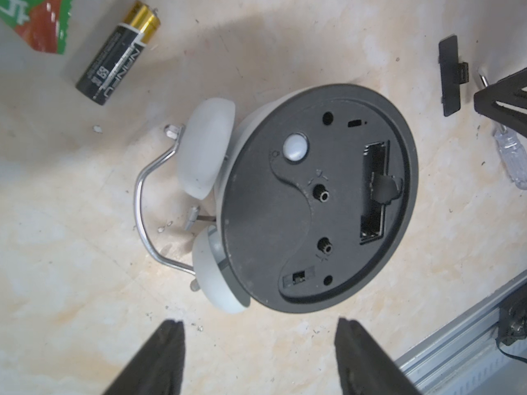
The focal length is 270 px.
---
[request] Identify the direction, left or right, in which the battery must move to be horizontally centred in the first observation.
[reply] right
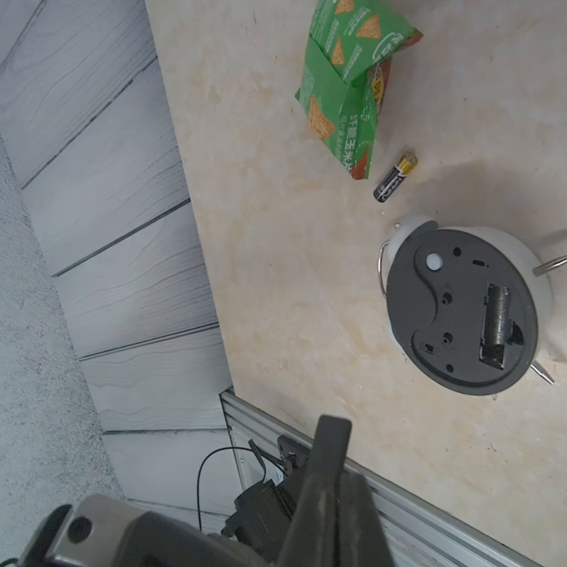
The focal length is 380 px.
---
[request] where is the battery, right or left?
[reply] right
